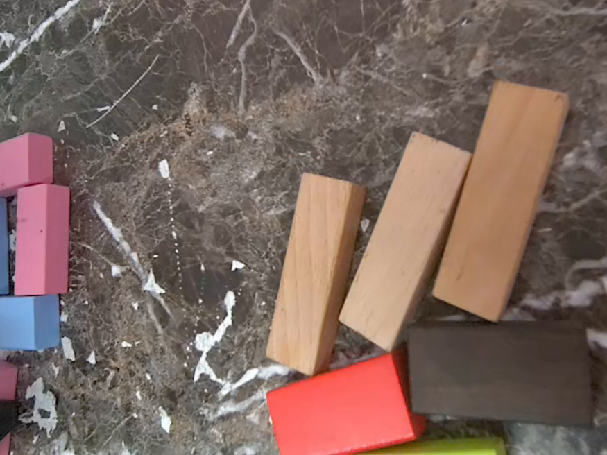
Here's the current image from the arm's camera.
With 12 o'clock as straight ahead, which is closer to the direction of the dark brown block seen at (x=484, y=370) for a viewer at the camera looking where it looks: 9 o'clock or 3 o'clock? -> 3 o'clock
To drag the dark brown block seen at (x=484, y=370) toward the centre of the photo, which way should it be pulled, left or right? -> left
